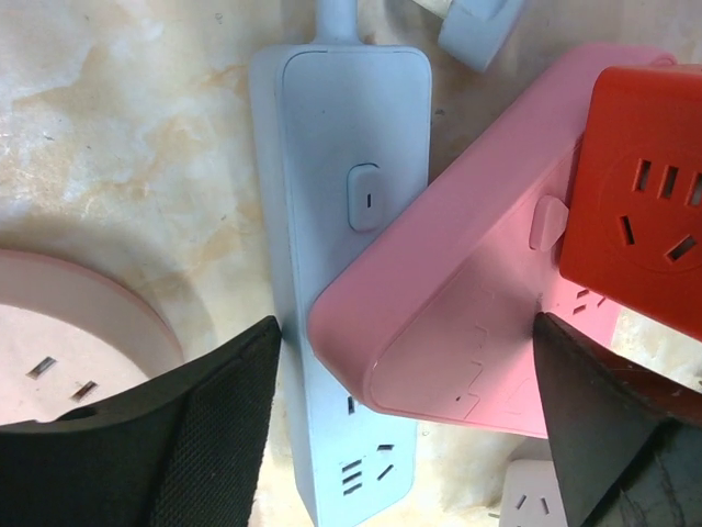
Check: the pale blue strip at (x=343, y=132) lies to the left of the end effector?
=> Yes.
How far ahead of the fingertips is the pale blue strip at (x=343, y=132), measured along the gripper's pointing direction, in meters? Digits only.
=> 0.020
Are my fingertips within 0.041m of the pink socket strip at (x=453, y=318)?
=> Yes.
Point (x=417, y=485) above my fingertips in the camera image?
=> No.
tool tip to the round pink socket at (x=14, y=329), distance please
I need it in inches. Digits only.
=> 4.2
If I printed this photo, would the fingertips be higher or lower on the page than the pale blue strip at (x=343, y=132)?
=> Lower.
